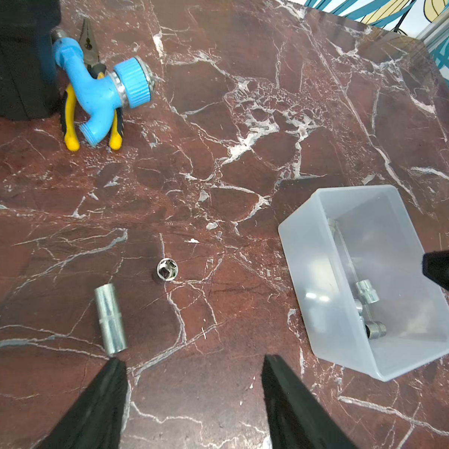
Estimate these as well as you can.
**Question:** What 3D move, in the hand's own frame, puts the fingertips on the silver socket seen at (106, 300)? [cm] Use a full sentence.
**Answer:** In the gripper's frame, the offset from the fingertips to the silver socket seen at (106, 300) is 6.7 centimetres left, 4.9 centimetres down and 8.6 centimetres forward.

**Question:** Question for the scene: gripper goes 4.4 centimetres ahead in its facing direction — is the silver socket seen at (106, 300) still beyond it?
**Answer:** Yes.

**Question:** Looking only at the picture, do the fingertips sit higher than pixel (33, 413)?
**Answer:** Yes.

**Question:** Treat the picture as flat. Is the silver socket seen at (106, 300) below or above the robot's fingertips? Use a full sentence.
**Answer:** The silver socket seen at (106, 300) appears above the robot's fingertips in the picture.

